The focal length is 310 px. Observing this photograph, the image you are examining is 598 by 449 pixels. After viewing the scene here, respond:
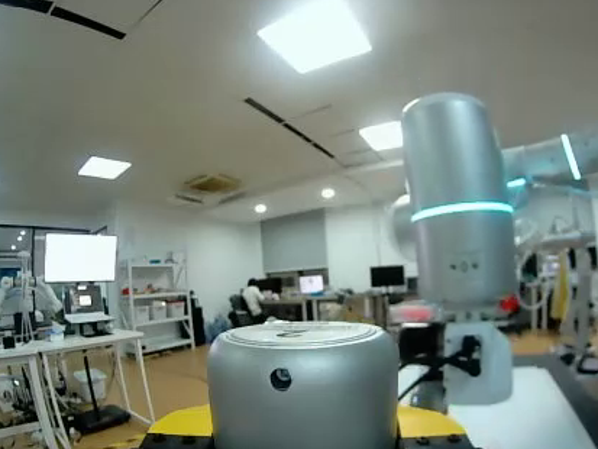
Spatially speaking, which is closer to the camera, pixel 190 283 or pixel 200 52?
pixel 200 52

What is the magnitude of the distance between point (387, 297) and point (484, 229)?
193.80 inches

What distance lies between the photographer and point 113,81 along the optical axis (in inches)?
78.39

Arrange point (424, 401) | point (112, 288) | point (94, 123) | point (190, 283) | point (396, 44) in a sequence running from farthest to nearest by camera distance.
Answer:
1. point (190, 283)
2. point (112, 288)
3. point (94, 123)
4. point (396, 44)
5. point (424, 401)

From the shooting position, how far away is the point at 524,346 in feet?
9.12

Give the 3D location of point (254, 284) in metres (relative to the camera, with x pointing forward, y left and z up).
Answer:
(5.837, 0.876, -1.153)

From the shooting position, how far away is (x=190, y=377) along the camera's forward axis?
301.8cm

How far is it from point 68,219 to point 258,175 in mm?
3677

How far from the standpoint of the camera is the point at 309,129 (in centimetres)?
327.0

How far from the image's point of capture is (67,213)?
14.743 ft

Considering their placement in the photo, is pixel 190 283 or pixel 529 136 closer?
pixel 529 136

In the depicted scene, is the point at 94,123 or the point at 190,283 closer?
the point at 94,123

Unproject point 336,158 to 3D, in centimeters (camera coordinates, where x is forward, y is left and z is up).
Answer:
(401.6, -49.0, 88.7)

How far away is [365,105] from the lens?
110.80 inches

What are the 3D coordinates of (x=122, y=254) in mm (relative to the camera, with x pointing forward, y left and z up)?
(4369, 2855, -374)

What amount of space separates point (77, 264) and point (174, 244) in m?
3.33

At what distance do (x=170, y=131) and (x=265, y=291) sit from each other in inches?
147.27

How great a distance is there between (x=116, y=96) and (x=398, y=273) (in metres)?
4.68

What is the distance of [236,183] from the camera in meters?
4.60

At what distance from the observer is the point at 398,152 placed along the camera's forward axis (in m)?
3.89

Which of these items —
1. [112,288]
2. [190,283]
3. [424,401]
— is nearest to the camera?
[424,401]

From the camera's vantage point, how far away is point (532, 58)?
171.0 cm

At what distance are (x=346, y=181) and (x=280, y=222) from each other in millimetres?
1732
